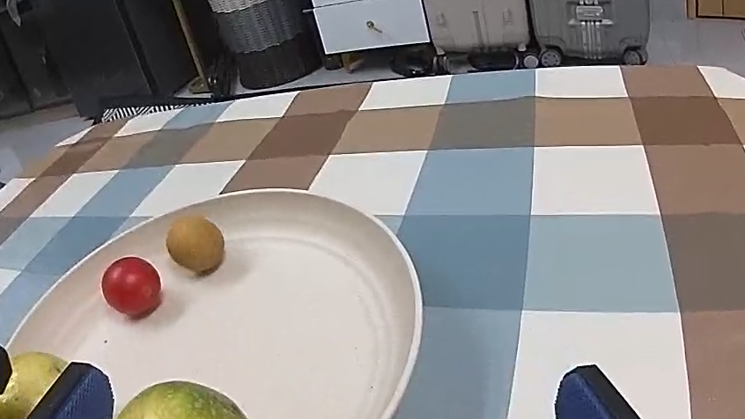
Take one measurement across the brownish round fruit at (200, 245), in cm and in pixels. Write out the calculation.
Real span ≈ 3.3 cm
Edge pixels: (169, 228), (223, 258)
Apparent span = √((223 − 169)² + (258 − 228)²) = 62 px
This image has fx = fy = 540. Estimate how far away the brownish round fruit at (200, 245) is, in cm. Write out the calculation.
Distance = focal length × real span / apparent span = 540 × 3.3 / 62 = 28.7 cm
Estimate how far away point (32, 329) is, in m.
0.253
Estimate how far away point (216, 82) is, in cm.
203.7
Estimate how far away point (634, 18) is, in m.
1.312
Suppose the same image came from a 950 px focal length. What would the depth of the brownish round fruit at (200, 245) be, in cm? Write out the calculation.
Distance = focal length × real span / apparent span = 950 × 3.3 / 62 = 50.6 cm
